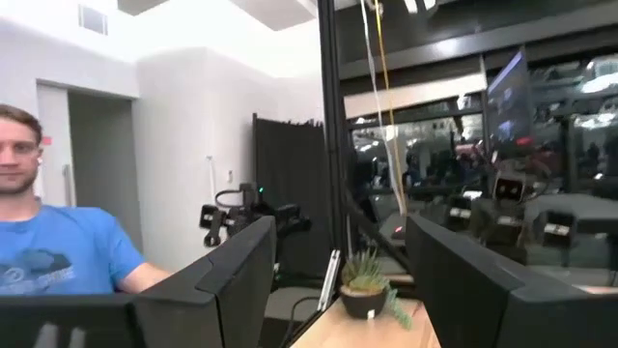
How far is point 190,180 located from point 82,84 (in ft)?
4.601

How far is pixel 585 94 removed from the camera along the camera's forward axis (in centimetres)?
310.3

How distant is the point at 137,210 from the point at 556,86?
469.5cm

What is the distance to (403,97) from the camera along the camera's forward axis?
3629 mm

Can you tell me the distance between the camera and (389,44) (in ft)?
11.709

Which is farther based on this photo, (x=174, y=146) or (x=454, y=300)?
(x=174, y=146)

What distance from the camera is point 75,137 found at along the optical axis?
3215 mm

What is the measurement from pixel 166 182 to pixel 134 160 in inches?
20.97

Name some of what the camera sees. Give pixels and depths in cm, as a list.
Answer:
- person (48, 241): 78.0 cm

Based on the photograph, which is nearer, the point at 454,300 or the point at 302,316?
the point at 454,300

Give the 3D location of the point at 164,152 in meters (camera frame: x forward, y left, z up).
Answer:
(3.343, 1.608, 0.240)

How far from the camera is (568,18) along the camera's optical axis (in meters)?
2.953

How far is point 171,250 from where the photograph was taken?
3.400m

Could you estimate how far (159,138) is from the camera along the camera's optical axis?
11.019ft

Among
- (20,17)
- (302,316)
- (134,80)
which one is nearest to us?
(302,316)

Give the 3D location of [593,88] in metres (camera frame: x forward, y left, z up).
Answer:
(3.080, -2.749, 0.852)

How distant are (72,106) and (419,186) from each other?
3.822 metres

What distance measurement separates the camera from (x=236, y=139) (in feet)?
10.927
